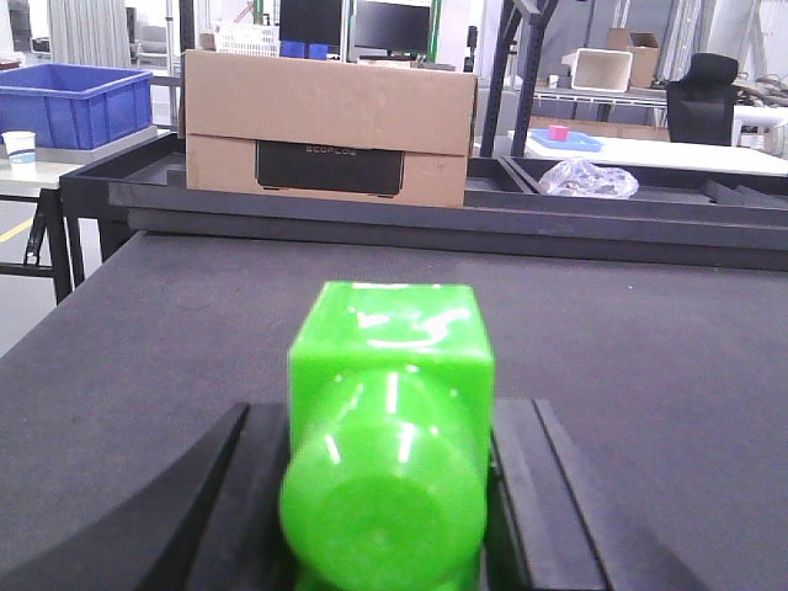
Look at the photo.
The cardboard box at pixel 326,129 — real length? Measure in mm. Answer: Approximately 446 millimeters
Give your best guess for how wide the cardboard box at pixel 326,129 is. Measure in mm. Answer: Approximately 210 millimeters
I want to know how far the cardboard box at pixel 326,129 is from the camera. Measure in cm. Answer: Approximately 96.6 centimeters
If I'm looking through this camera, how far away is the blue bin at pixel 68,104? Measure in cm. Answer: Approximately 143.5 centimeters
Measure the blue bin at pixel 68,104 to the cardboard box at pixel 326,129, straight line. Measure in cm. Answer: Approximately 80.6 centimeters
